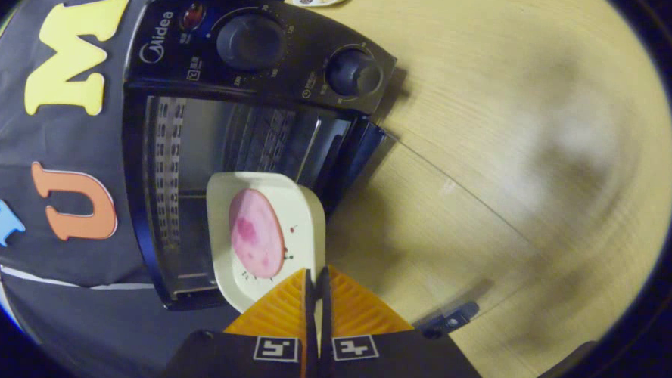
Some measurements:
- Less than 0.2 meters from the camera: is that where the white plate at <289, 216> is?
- yep
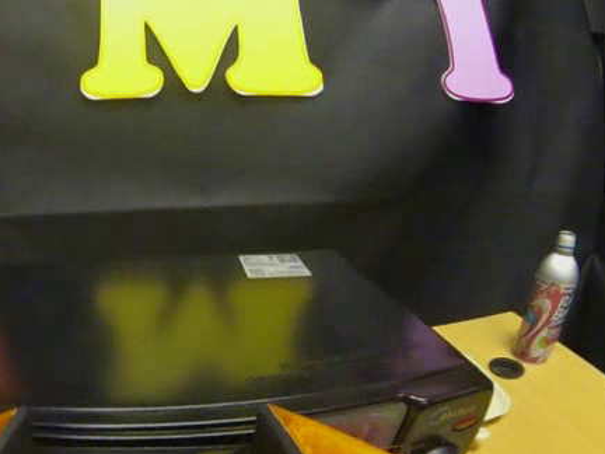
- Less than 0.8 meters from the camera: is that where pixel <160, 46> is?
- yep
